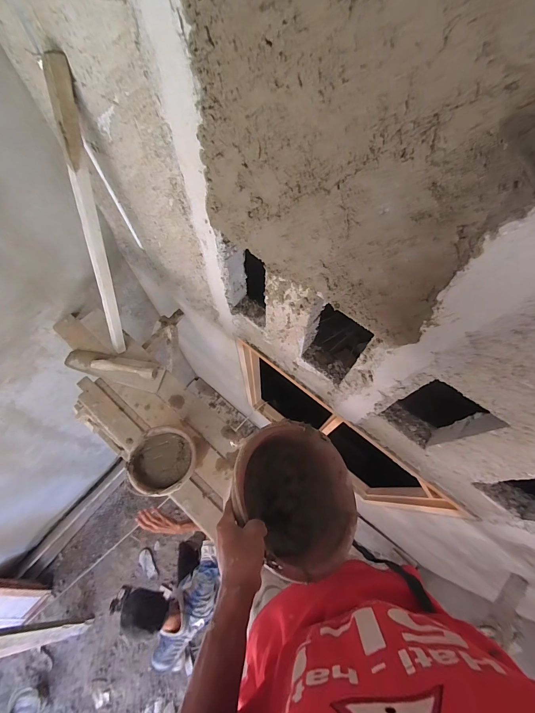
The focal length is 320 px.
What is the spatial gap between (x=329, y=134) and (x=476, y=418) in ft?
2.529

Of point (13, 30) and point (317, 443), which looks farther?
point (13, 30)

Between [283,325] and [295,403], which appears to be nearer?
[283,325]

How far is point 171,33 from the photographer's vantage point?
0.487 m

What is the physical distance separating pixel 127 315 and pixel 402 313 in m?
1.949

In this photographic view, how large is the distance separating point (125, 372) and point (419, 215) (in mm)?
1419

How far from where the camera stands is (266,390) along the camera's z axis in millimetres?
2617

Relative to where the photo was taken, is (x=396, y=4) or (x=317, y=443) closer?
(x=396, y=4)

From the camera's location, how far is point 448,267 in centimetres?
45.6

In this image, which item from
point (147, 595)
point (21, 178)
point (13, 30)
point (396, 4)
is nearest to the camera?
point (396, 4)

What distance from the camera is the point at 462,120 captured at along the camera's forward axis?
32.6 cm

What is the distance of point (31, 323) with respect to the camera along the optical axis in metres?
1.665

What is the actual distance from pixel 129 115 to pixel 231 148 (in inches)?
14.84

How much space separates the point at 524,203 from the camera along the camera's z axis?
0.343 meters

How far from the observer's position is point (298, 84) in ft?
1.382

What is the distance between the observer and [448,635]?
11.31 inches

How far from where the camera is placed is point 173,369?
183.9 centimetres

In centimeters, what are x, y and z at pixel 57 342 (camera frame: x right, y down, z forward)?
(-119.6, -8.0, 179.9)

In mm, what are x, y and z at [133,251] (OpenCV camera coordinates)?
(-699, -548, 1651)

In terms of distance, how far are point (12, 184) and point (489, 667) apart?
175.1 centimetres

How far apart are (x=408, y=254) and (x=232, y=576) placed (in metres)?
0.506

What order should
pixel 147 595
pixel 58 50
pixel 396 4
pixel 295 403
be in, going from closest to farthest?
pixel 396 4 → pixel 58 50 → pixel 147 595 → pixel 295 403

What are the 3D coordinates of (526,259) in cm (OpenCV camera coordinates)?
(30.8, -11.6, 37.6)
